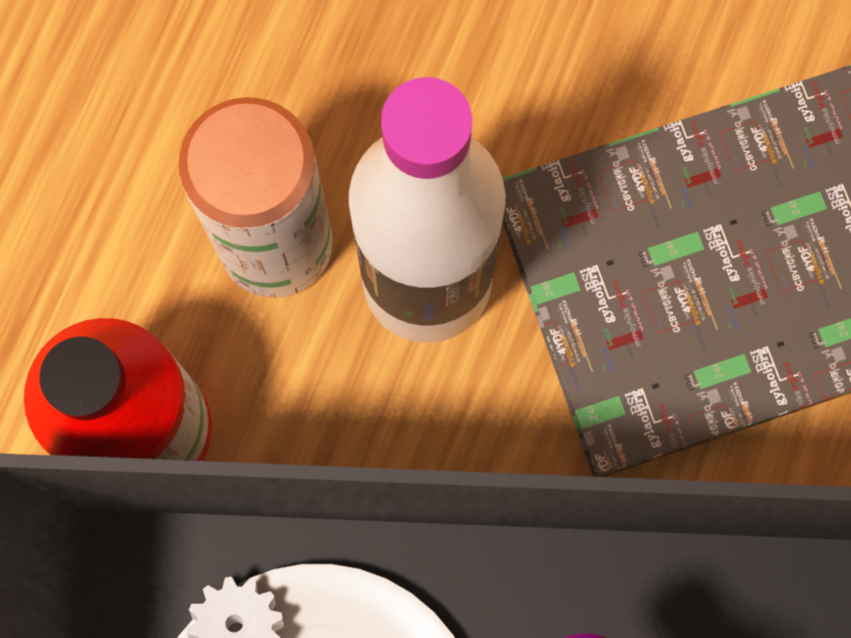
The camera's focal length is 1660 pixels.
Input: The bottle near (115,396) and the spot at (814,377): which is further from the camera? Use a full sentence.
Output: Of the bottle near (115,396) and the spot at (814,377), the camera is farther from the spot at (814,377).
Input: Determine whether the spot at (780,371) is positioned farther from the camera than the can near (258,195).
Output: yep
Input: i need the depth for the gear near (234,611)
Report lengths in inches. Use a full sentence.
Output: Relative to the camera, the gear near (234,611) sits at a depth of 27.9 inches.
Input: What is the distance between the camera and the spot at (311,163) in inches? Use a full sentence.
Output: Seen from the camera, the spot at (311,163) lies at a depth of 25.5 inches.
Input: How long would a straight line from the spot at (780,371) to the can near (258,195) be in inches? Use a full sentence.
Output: Going straight from the spot at (780,371) to the can near (258,195) covers 10.1 inches.
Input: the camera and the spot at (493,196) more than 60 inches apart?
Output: nope
